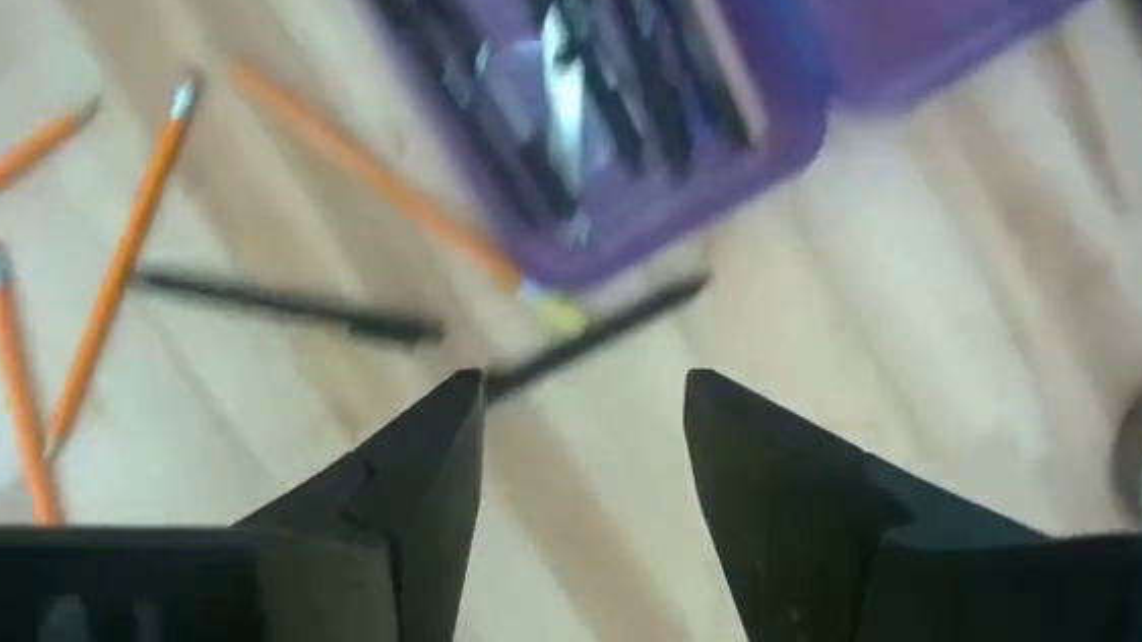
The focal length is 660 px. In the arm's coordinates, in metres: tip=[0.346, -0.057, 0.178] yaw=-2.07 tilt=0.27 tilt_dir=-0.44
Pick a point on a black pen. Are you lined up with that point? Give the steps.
Black pen: pixel (596, 336)
Where the gripper would land: (557, 286)
Offset right in the picture ≈ 0.017 m
Offset up in the picture ≈ -0.021 m
Picture right, in the arm's axes = (cos(yaw), sin(yaw)) = (cos(-2.07), sin(-2.07)) = (-0.479, -0.878)
Picture up, in the arm's axes = (-sin(yaw), cos(yaw)) = (0.878, -0.479)
Move = offset right * picture right + offset up * picture up = 0.017 * (-0.479, -0.878) + (-0.021) * (0.878, -0.479) = (-0.027, -0.005) m
Target = tip + move = (0.346, -0.057) + (-0.027, -0.005) = (0.319, -0.062) m
Distance to move = sqrt((-0.027)^2 + (-0.005)^2) = 0.027 m
Lined up (within 0.02 m)? 0.027 >= 0.02, so no
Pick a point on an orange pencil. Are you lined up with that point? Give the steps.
Orange pencil: pixel (368, 177)
Where the gripper would land: (557, 286)
Offset right in the picture ≈ -0.084 m
Offset up in the picture ≈ 0.049 m
Picture right, in the arm's axes = (cos(yaw), sin(yaw)) = (cos(-2.07), sin(-2.07)) = (-0.479, -0.878)
Picture up, in the arm's axes = (-sin(yaw), cos(yaw)) = (0.878, -0.479)
Move = offset right * picture right + offset up * picture up = -0.084 * (-0.479, -0.878) + 0.049 * (0.878, -0.479) = (0.083, 0.050) m
Target = tip + move = (0.346, -0.057) + (0.083, 0.050) = (0.429, -0.007) m
Distance to move = sqrt(0.083^2 + 0.050^2) = 0.097 m
Lined up (within 0.02 m)? 0.097 >= 0.02, so no
